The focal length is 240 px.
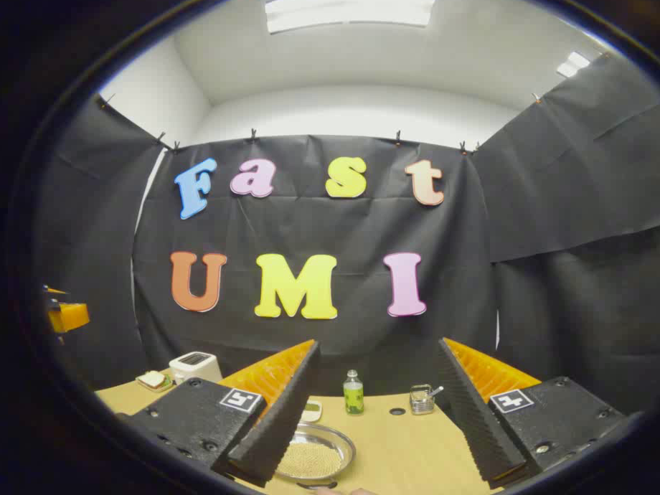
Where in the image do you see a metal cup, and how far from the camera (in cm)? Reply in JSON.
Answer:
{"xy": [422, 399], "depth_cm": 53.2}

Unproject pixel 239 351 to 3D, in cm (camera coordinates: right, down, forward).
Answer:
(-43.6, 51.5, 89.5)

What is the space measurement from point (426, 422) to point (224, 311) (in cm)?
93.7

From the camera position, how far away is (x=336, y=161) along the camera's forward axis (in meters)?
1.14

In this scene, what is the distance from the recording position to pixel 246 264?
100.7 cm

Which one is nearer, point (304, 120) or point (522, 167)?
point (522, 167)

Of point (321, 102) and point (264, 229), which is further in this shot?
point (321, 102)

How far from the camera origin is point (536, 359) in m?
0.51

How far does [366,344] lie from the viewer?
88.5 cm

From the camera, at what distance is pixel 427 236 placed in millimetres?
977

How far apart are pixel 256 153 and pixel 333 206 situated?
0.56m

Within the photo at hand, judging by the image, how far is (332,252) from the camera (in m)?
1.03

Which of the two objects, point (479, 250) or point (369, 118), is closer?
point (479, 250)

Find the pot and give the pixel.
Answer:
(315,454)

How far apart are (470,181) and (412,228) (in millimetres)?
481

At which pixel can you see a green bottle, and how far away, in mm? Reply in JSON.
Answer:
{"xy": [352, 391], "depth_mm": 571}

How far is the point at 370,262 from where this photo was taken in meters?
0.99

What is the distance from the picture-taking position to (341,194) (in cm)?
108.6

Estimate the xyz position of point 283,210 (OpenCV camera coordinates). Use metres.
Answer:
(-0.229, -0.198, 1.077)

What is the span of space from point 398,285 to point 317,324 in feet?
1.30
